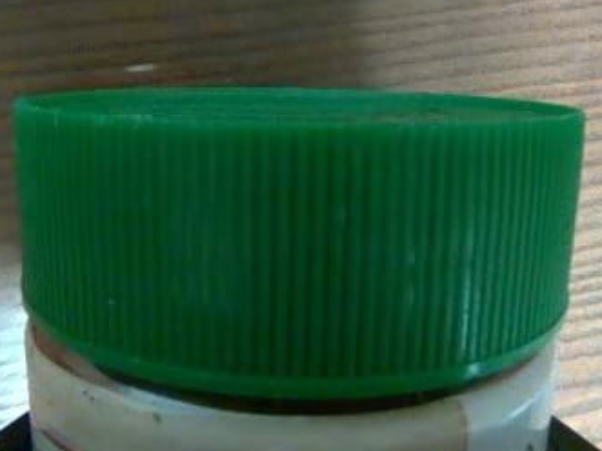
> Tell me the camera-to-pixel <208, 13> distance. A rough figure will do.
11 cm
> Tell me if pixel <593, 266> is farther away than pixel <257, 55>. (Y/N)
Y
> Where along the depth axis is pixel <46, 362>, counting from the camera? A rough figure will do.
7 cm
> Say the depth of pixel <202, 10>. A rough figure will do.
11 cm
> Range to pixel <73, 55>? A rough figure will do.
11 cm
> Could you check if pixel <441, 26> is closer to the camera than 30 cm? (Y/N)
Y
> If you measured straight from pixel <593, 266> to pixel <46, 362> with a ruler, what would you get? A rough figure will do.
14 cm
